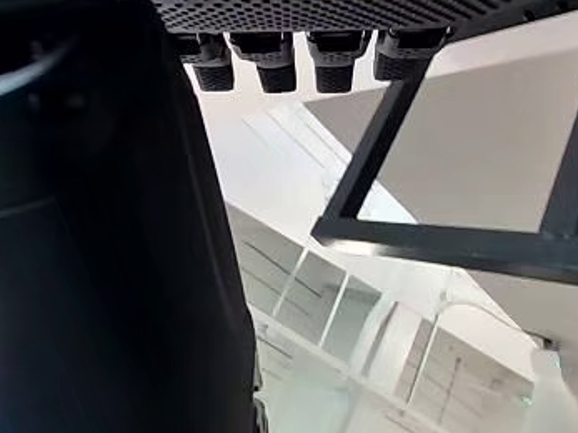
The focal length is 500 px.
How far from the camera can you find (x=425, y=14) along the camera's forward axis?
7.4 centimetres

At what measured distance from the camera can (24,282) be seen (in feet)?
0.168

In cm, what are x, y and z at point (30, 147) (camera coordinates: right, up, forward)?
(-2.5, 0.7, 4.6)

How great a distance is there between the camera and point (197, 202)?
6.1 cm

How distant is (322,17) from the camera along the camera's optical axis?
79 mm

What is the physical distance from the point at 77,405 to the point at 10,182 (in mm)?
27

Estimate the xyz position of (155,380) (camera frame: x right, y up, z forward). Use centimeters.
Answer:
(-1.5, -1.9, 6.0)

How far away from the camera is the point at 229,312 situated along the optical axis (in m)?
0.069

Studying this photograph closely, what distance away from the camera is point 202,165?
6.3 centimetres

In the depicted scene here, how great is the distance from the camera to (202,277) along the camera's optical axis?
0.208ft

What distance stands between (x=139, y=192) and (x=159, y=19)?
2.1 cm

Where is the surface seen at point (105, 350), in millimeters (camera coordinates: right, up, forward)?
(-20, -15, 56)

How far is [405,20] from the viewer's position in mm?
79

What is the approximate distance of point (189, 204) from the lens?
6.0cm

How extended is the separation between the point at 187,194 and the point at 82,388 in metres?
0.024
